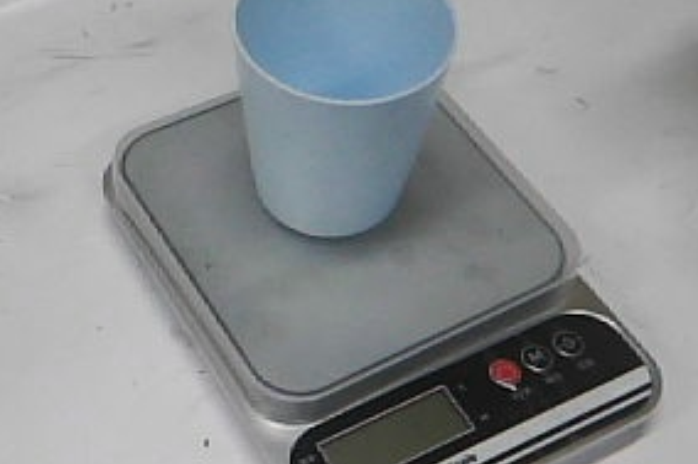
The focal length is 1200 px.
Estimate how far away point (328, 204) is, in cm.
43.1
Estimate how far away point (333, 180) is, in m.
0.417
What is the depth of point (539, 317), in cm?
45.3
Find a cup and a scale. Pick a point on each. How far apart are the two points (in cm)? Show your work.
Cup: at (345, 30), depth ≈ 43.5 cm
Scale: at (426, 367), depth ≈ 43.8 cm
Difference in the image plane ≈ 12.5 cm
Depth difference = 43.8 − 43.5 = 0.3 cm
Straight-line distance = √(difference in the image plane² + depth difference²) = √(12.5² + 0.3²) = 12.5 cm
